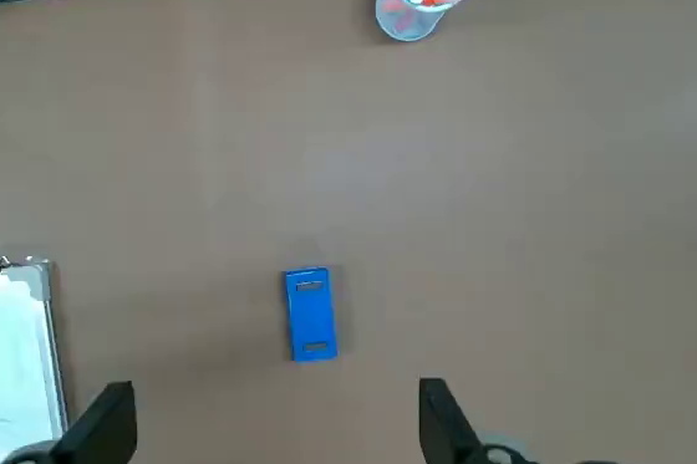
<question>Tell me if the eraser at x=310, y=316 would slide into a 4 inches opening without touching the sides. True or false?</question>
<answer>true</answer>
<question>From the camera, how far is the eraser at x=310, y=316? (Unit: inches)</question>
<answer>22.5</answer>
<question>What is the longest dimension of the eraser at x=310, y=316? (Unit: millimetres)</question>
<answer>112</answer>
